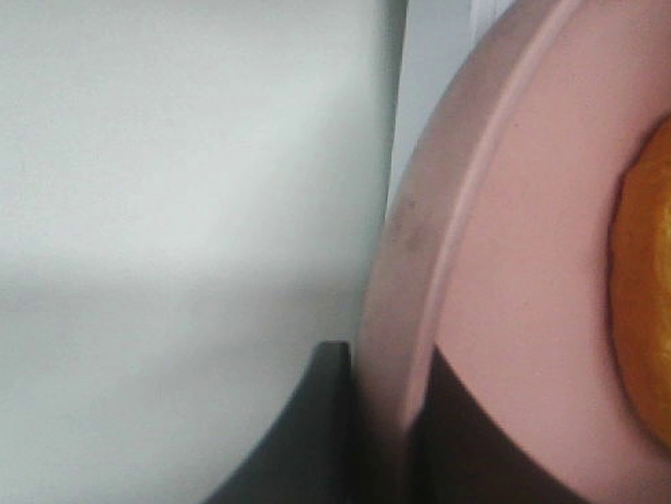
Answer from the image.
The distance from the camera to the pink plate at (521,319) is 0.145 meters.
The direct distance between the spot at pixel (124,93) and the pink plate at (521,319) works out to 0.113 meters.
The distance from the camera to the spot at pixel (635,223) minus the distance to the spot at pixel (385,408) comes out to 0.056 meters.
Seen from the camera, the spot at pixel (369,10) lies at a depth of 0.212 meters.
The estimated depth of the spot at pixel (184,15) from the camera is 0.181 meters.
Along the camera's viewing axis, the spot at pixel (146,392) is 0.186 meters out.
